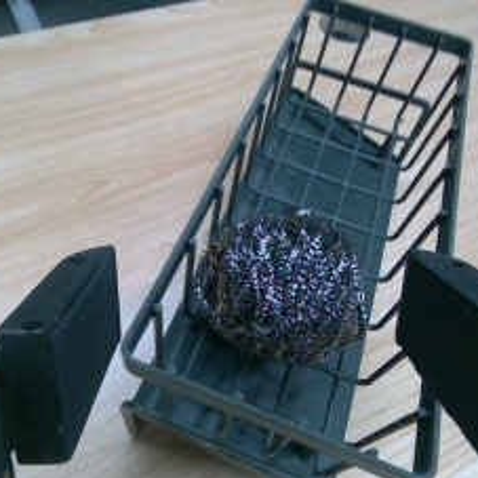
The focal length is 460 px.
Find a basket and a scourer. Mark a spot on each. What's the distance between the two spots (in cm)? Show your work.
Basket: pixel (346, 146), depth ≈ 29.0 cm
Scourer: pixel (281, 291), depth ≈ 15.8 cm
Difference in the image plane ≈ 10.1 cm
Depth difference = 29.0 - 15.8 = 13.2 cm
Total distance = √(difference in the image plane² + depth difference²) = √(10.1² + 13.2²) = 16.6 cm
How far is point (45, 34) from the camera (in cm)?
36.9
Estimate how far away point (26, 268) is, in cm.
25.2
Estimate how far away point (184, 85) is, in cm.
35.3
